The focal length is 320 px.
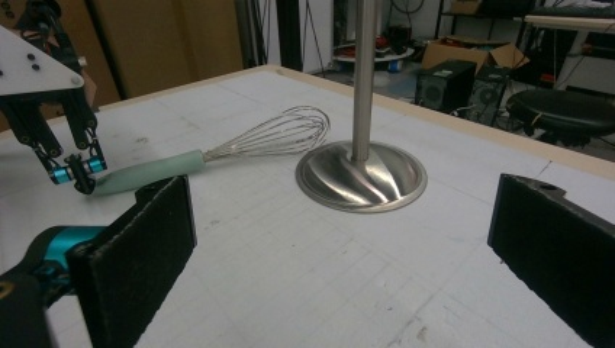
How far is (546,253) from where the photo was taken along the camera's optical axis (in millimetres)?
76

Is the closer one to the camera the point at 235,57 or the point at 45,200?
the point at 45,200

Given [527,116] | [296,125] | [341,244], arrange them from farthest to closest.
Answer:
[527,116] > [296,125] > [341,244]

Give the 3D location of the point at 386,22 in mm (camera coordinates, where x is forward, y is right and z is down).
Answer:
(3319, 836, -1598)

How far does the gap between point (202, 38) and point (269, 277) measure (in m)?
2.02

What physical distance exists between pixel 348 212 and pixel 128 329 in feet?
0.85

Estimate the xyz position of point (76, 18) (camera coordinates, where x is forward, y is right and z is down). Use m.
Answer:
(1.578, -1.166, -0.784)

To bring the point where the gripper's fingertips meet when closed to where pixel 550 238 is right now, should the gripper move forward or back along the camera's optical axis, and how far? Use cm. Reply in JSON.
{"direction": "back", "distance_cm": 3.8}

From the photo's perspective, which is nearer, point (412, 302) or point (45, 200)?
point (412, 302)

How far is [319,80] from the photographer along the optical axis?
66.3cm

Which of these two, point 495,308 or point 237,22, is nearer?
point 495,308

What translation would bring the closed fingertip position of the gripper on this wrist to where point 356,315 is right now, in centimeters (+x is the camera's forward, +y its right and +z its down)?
(10.4, 2.5, 9.1)

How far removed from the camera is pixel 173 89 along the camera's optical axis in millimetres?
685

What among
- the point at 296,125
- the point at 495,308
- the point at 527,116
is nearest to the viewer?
the point at 495,308

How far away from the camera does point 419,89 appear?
1707mm

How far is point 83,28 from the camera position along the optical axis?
1615 millimetres

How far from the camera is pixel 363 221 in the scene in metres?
0.30

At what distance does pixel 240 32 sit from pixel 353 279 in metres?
2.17

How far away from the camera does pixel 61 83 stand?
23.9 centimetres

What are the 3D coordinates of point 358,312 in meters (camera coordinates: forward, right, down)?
(0.218, 0.036, 0.097)

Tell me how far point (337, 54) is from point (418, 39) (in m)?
0.94

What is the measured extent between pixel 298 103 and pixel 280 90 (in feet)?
0.27

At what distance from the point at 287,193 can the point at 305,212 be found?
37mm

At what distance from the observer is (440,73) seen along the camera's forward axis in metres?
1.65

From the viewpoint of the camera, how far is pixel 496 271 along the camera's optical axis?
0.24 meters

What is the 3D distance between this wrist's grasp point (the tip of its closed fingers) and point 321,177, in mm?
238

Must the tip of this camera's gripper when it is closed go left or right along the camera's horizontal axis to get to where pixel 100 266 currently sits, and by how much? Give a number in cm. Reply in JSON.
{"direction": "left", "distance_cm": 4.4}
